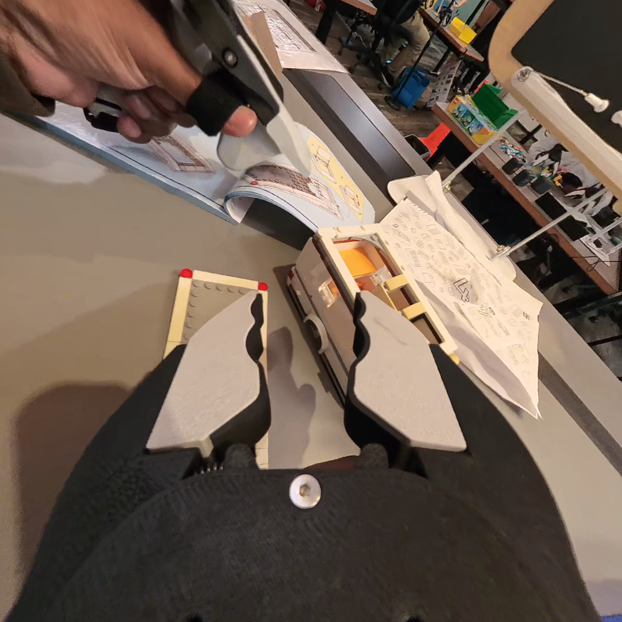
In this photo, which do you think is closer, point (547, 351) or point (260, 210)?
point (260, 210)

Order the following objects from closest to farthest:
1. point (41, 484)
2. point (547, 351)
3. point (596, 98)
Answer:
point (41, 484), point (596, 98), point (547, 351)

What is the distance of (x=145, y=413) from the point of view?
0.225 ft

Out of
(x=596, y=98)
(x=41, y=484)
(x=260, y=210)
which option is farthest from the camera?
(x=596, y=98)

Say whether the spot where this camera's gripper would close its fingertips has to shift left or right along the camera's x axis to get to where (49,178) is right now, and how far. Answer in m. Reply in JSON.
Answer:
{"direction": "left", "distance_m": 0.186}

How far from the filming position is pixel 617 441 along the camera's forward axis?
336 mm

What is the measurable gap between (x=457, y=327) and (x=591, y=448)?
239mm

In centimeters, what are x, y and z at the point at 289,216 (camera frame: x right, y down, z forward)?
(-2.3, -9.9, 27.3)

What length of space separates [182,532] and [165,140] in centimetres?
29.8

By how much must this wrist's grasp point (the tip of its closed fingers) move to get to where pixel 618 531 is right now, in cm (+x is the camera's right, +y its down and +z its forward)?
(31.0, 23.1, 11.8)

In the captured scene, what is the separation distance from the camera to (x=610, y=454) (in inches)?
12.44

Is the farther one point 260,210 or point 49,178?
point 260,210

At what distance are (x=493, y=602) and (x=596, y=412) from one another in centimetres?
47.7

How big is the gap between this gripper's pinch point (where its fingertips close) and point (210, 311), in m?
0.081

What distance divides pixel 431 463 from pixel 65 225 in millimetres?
244

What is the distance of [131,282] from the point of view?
17.8 cm

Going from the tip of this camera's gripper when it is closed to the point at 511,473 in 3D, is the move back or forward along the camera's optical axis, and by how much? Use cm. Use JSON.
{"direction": "back", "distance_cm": 8.8}

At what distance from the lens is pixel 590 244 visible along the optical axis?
4.102 ft

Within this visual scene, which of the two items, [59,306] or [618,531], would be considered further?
[618,531]

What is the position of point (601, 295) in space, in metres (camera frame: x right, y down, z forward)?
(1.571, -0.081, 1.410)

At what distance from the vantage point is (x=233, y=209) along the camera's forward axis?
0.234 metres

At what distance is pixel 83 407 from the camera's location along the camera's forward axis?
5.48 inches

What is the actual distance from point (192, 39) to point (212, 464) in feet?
0.685

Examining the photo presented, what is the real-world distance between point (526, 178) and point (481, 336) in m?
1.385

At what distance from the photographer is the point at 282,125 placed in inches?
7.01

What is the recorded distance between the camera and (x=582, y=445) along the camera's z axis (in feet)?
0.989

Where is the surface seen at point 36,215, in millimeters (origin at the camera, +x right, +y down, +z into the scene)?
(-181, -63, 172)
